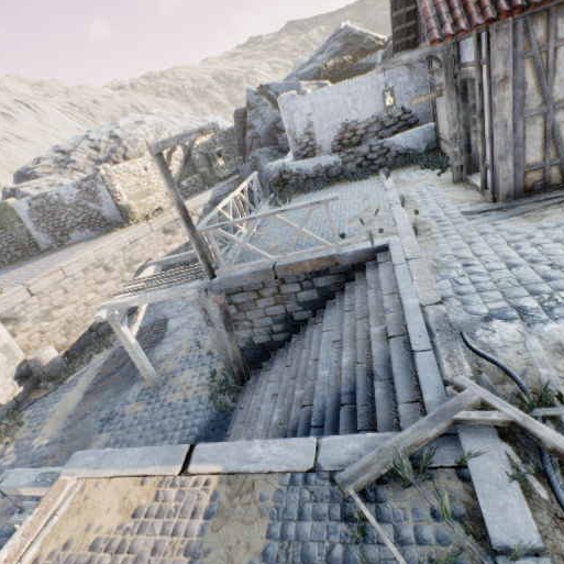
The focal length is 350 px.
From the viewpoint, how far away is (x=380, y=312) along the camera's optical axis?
5.47 meters

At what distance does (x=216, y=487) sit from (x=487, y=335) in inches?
127

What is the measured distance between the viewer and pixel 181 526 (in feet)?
9.76

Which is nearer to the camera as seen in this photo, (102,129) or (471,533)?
(471,533)

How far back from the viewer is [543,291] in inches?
166

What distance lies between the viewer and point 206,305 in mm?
8845

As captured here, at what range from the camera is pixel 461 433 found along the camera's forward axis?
288 cm

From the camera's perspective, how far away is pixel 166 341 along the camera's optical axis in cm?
1325

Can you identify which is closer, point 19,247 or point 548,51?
point 548,51

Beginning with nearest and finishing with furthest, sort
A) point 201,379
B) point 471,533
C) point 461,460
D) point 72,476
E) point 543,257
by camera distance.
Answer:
point 471,533 → point 461,460 → point 72,476 → point 543,257 → point 201,379

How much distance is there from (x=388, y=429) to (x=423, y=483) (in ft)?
2.93

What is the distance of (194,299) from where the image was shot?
8.45m

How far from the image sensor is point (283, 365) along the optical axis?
305 inches

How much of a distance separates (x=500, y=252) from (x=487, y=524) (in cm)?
412

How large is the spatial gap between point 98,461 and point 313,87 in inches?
891

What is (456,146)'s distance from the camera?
8.31m

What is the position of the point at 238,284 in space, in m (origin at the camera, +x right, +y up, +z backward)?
(-0.98, -0.06, -7.84)

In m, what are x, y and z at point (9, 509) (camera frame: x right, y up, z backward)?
(-6.51, -5.44, -8.10)

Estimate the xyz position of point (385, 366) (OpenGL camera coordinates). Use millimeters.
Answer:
(1303, -1074, -4409)

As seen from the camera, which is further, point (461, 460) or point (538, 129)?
point (538, 129)

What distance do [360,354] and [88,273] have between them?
14066 millimetres

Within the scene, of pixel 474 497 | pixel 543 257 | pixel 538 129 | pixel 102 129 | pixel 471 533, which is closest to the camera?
pixel 471 533

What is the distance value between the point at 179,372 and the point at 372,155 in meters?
9.65
